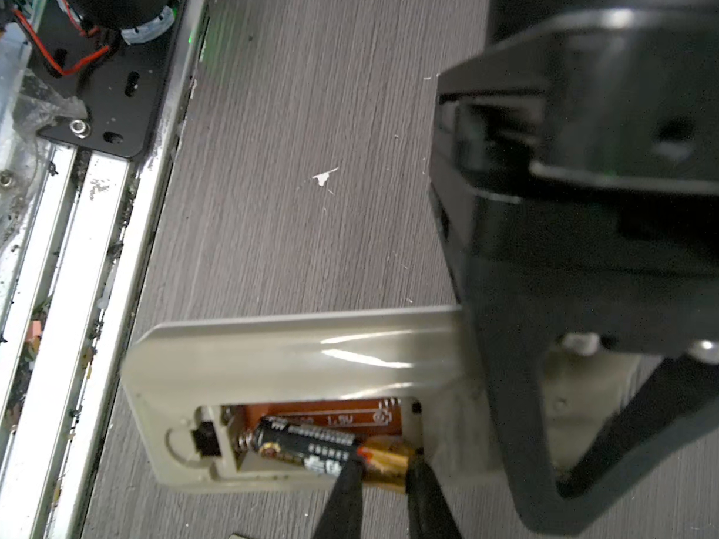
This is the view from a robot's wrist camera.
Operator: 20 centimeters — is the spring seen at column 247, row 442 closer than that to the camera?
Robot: yes
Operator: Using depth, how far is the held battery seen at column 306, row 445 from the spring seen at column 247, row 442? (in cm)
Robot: roughly 2 centimeters
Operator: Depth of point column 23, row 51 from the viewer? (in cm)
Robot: The depth is 26 centimeters.
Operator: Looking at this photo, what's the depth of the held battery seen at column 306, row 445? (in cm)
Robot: 10 centimeters from the camera.
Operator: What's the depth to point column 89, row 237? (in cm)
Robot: Estimated at 26 centimeters.
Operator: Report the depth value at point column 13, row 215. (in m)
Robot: It's about 0.25 meters away.
